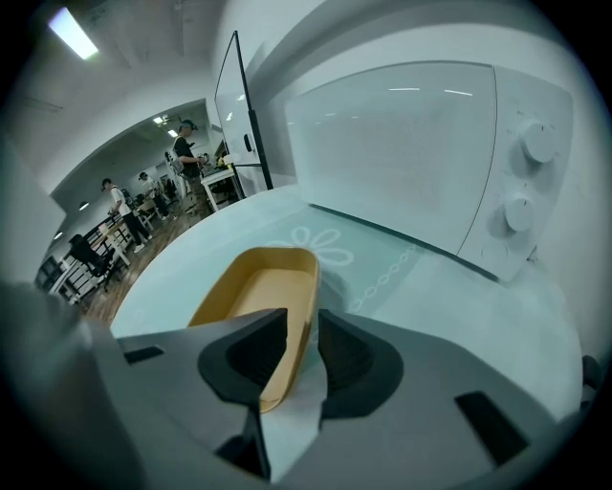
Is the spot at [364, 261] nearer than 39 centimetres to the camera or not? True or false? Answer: true
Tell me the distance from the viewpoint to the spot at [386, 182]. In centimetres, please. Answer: 19.2 centimetres
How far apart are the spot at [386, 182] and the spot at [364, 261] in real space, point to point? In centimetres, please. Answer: 12.5 centimetres
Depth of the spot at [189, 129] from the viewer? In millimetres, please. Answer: 2815 millimetres
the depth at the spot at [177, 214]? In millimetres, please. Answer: 3274 millimetres
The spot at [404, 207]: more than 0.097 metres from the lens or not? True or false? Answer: true
